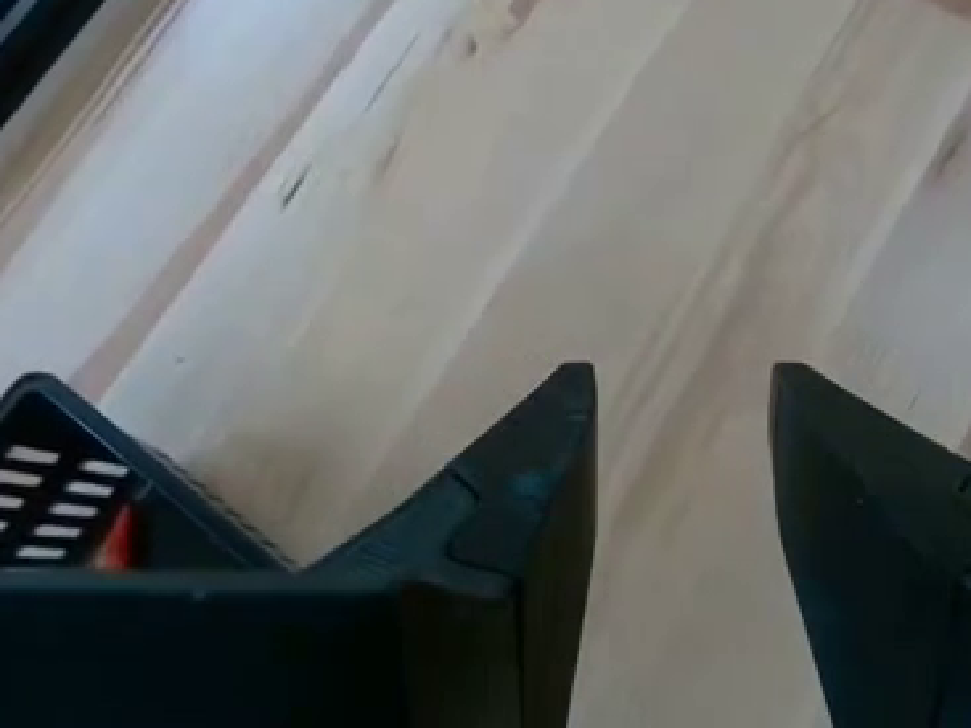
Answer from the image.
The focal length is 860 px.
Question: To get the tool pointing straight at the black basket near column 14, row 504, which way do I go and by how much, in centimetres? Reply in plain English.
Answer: Getting the TCP in line with the black basket near column 14, row 504 takes 16.6 cm left and 7.9 cm down.

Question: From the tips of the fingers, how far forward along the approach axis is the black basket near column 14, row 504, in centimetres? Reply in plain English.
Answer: The approach-axis offset between the TCP and the black basket near column 14, row 504 is 8.7 cm.

